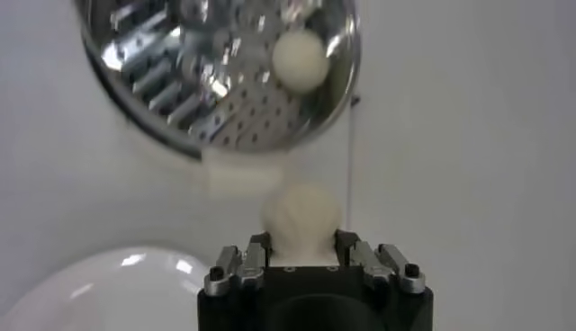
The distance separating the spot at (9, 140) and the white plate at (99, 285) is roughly 8.5 in.
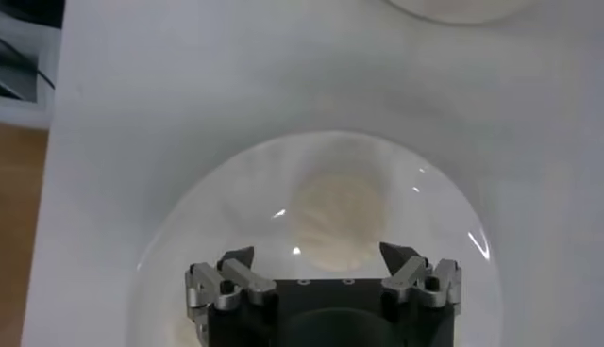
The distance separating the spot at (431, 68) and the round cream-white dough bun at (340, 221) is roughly 6.5 in.
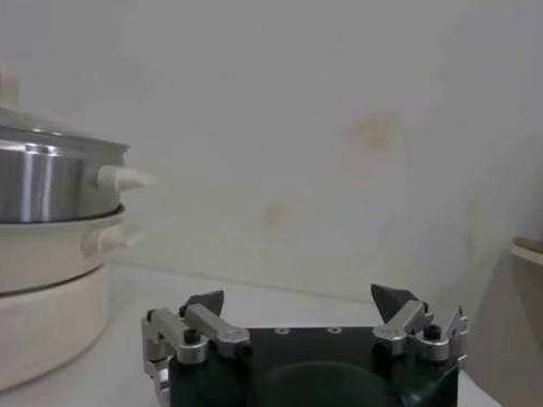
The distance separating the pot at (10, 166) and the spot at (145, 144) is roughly 16.1 in.
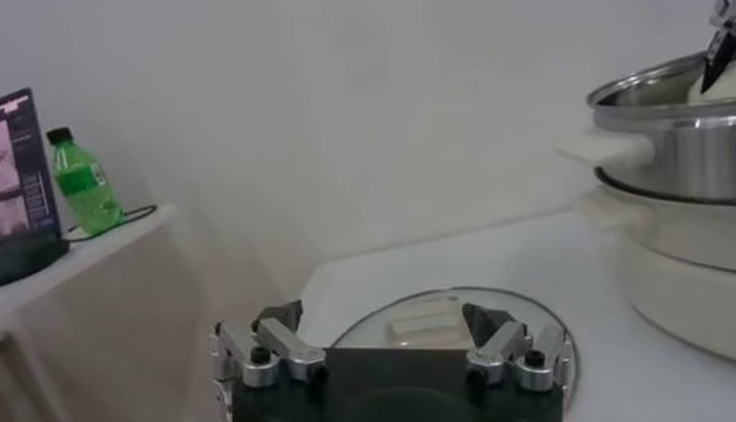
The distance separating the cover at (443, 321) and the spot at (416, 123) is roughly 14.8 in.
